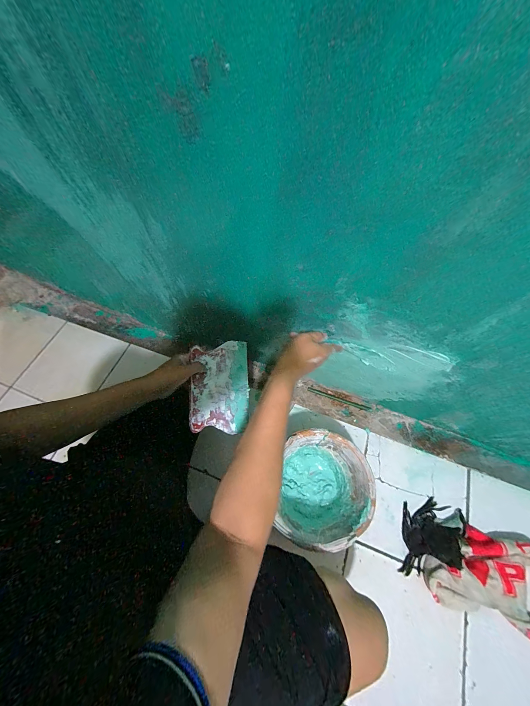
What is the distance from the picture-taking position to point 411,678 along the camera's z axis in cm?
54.8

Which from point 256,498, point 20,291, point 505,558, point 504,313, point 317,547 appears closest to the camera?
point 256,498

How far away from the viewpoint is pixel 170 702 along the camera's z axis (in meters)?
0.241

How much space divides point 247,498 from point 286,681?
0.953ft

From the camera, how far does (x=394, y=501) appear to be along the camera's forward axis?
701 mm

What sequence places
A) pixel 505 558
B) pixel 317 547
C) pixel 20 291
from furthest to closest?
pixel 20 291
pixel 505 558
pixel 317 547

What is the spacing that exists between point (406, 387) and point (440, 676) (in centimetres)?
63.3

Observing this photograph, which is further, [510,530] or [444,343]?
[510,530]

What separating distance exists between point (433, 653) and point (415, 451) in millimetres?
437

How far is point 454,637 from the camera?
22.43 inches

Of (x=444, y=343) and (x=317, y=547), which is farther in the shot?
(x=317, y=547)

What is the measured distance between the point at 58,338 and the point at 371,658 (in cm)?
132.0

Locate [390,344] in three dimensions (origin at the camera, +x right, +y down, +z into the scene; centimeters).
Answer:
(24.9, -1.6, 48.5)

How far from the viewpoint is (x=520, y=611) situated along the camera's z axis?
22.33 inches

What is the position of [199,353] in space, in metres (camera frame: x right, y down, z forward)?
(-0.143, 0.001, 0.532)

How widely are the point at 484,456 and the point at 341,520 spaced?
0.529m

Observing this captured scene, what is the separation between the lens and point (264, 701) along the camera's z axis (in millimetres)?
340

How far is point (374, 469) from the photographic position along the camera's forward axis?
734 millimetres

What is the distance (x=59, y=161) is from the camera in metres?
0.358

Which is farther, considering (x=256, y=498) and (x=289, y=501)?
(x=289, y=501)

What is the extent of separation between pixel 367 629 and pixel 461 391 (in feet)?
1.596

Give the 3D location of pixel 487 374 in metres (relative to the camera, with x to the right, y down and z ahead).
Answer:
(0.423, 0.042, 0.466)

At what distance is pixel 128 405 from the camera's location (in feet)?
1.515
